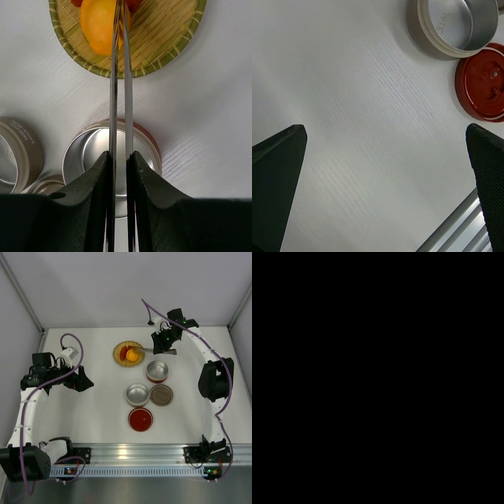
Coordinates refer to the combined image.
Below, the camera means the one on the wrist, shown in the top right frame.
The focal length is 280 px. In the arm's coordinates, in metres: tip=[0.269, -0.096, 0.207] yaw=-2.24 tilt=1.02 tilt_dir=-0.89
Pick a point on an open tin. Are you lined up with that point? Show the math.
Open tin: at (457, 10)
Where the gripper would land if lowered straight down: (330, 129)
Offset right in the image ~ 0.178 m
Offset up in the image ~ 0.169 m
Image right, in the arm's axes = (cos(yaw), sin(yaw)) = (cos(-2.24), sin(-2.24)) = (-0.620, -0.784)
Image up, in the arm's axes = (-sin(yaw), cos(yaw)) = (0.784, -0.620)
Move = offset right * image right + offset up * image up = 0.178 * (-0.620, -0.784) + 0.169 * (0.784, -0.620) = (0.022, -0.244) m
Goal = tip + move = (0.269, -0.096) + (0.022, -0.244) = (0.291, -0.340) m
Length of the move = sqrt(0.022**2 + (-0.244)**2) = 0.245 m
Lined up (within 0.02 m)? 0.245 >= 0.02, so no
